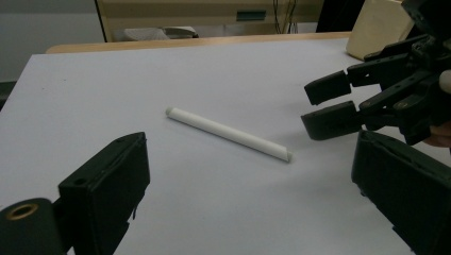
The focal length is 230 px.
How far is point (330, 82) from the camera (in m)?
0.23
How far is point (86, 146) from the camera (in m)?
0.22
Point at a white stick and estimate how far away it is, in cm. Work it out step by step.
Position in the image: (185, 117)
Endpoints: (166, 109), (292, 156)
Size in the image = sqrt((292 - 166)^2 + (156 - 109)^2) = 134 px
True size ≈ 14.5 cm
Distance from the camera = focal length * true size / size in the image = 230 * 14.5 / 134 = 24.9 cm
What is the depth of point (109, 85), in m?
0.31
